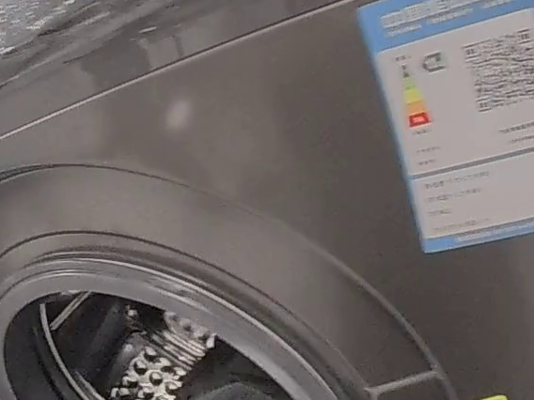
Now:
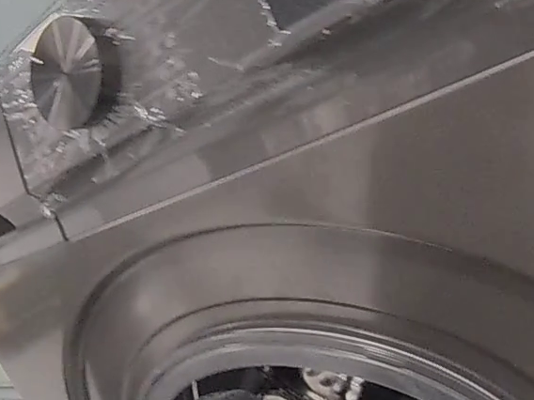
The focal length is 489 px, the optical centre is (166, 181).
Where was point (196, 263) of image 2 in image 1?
[17, 198]
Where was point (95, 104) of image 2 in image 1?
out of view
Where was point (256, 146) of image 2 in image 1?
[53, 97]
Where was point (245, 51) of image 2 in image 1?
[39, 15]
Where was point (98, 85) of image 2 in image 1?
out of view
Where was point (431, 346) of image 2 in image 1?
[208, 279]
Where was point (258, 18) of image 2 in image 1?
out of view
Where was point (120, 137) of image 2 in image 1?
out of view
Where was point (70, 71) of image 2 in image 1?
out of view
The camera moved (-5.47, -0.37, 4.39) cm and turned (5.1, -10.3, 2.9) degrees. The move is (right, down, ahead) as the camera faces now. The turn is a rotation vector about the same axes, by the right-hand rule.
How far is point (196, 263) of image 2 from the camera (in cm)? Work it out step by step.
Same point in image 1: (17, 198)
Lens distortion: small
Corrected for the turn = (17, 198) rotated by (-5.1, 10.3, -2.9) degrees = (110, 246)
Disparity in x = 110 - 196 = -86 px
Pixels from centre = 110 - 166 = -56 px
Depth = (focal length × move right - pixels from centre × move ahead) / disparity = (489 × (-5.47) - (-56) × 4.39) / (-86) = (-2674.83 - (-245.84)) / (-86) = -2428.99 / (-86) = 28.2 cm
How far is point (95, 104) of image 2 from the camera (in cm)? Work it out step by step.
Same point in image 1: out of view, so can't triangulate
Depth by eye ≈ 24.1 cm
